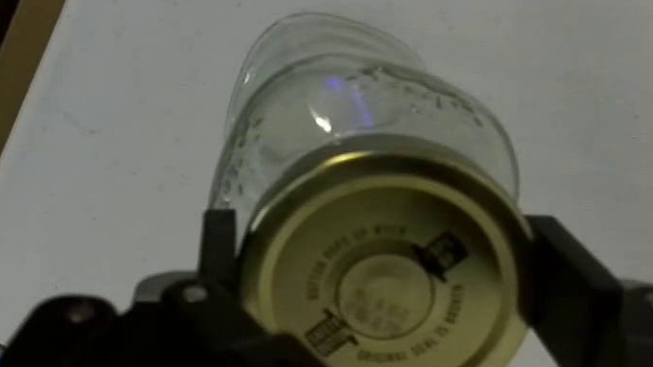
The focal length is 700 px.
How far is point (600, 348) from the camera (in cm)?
13.0
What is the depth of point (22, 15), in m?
0.343
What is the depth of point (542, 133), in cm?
32.4
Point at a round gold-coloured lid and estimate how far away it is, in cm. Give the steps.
Position in the image: (385, 244)
Edges: (278, 183), (516, 349)
Span in pixels = sqrt((516 - 278)^2 + (349 - 183)^2) = 290 px
Actual span: about 6.2 cm
Distance = focal length * actual span / span in pixels = 700 * 6.2 / 290 = 15.0 cm
